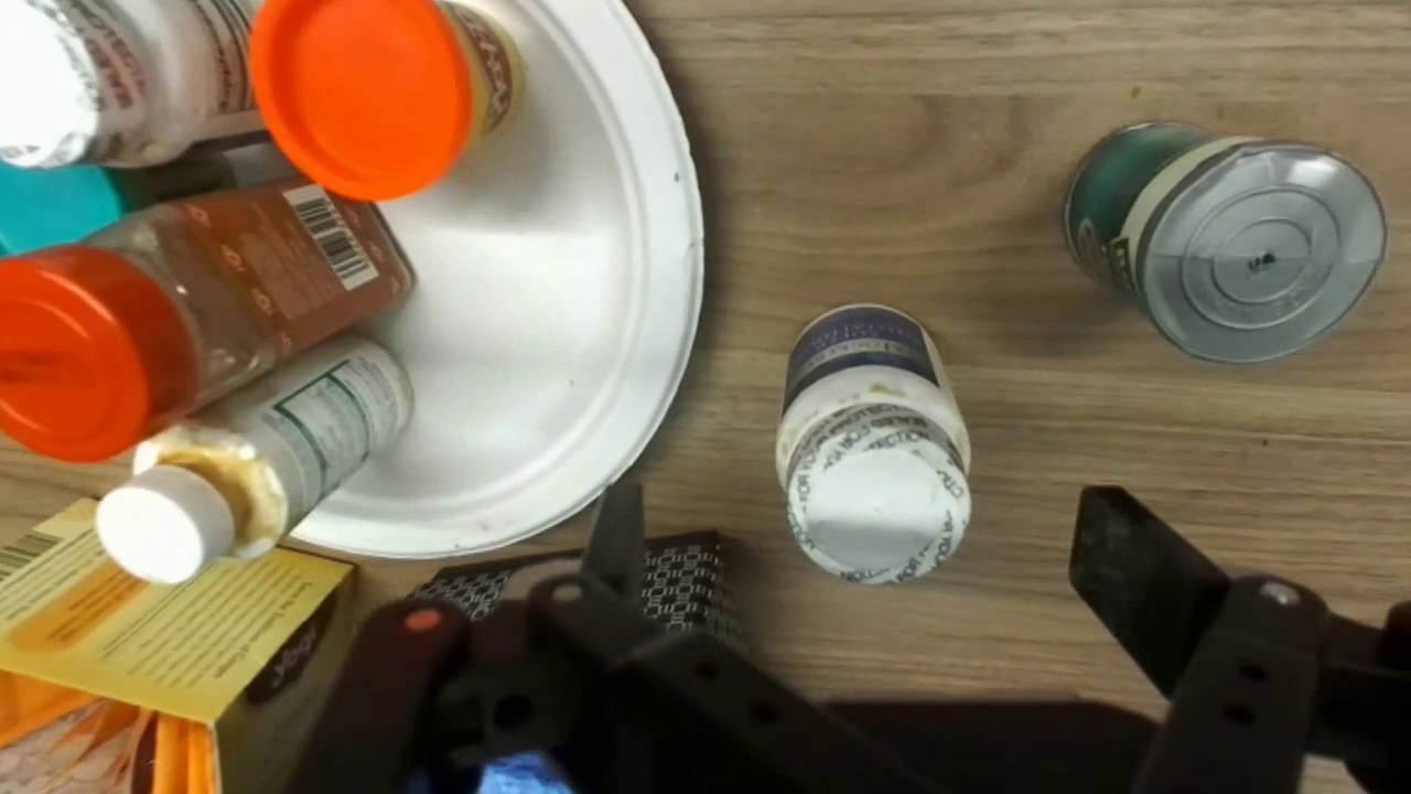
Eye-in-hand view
### Order the plate at 529,287 and the white-capped bottle at 874,441 by distance to the camera: which is closest?
the white-capped bottle

### Let me check the distance from the plate at 529,287 to the white-capped bottle at 874,441. No need to be exact.
about 5 in

